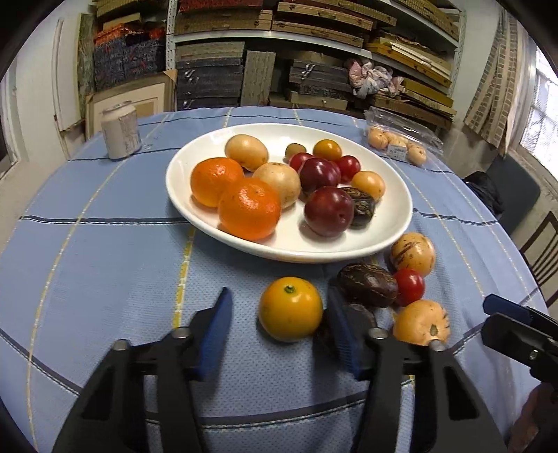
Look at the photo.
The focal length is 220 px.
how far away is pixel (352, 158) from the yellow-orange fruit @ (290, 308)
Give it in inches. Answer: 8 inches
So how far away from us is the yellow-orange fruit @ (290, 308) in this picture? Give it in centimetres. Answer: 10 centimetres
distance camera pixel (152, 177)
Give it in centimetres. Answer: 23 centimetres
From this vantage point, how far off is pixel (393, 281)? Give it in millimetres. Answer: 127 millimetres
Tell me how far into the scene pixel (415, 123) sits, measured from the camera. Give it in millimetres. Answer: 364 millimetres
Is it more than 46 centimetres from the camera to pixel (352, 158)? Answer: no
